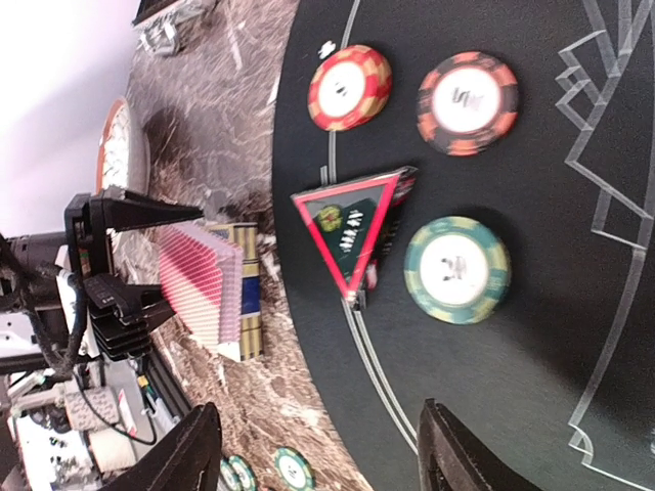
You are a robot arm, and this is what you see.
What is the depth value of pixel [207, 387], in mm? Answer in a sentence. I'd say 299 millimeters.
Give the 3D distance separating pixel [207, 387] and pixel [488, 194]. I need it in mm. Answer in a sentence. The distance is about 288 millimeters.
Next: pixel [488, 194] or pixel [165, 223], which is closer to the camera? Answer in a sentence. Pixel [488, 194] is closer.
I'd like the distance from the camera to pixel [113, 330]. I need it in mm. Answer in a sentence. I'd estimate 148 millimeters.
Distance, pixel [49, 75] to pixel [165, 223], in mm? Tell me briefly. Around 450 millimeters, point to point.
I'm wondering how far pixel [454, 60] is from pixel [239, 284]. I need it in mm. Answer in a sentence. My estimate is 160 millimeters.
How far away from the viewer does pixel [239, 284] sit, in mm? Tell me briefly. Looks like 200 millimeters.
